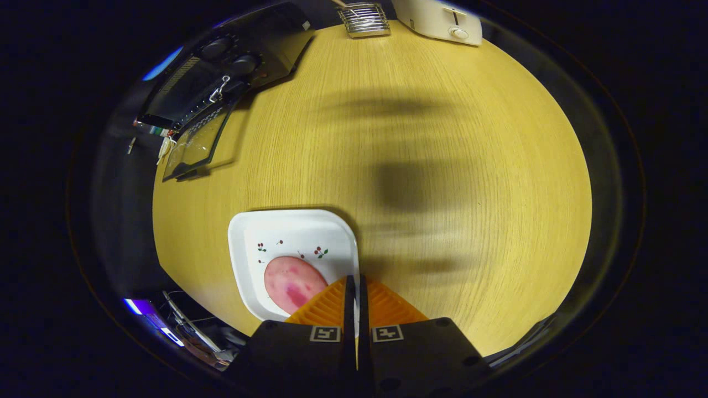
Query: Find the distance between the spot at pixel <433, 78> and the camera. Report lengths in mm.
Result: 154
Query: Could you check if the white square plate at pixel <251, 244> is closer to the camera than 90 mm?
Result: no
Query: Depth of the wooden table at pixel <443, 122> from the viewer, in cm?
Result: 14.7
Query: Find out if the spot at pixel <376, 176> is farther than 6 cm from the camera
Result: yes
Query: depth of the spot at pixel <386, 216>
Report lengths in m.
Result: 0.150
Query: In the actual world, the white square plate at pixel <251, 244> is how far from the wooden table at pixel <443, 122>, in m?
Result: 0.255
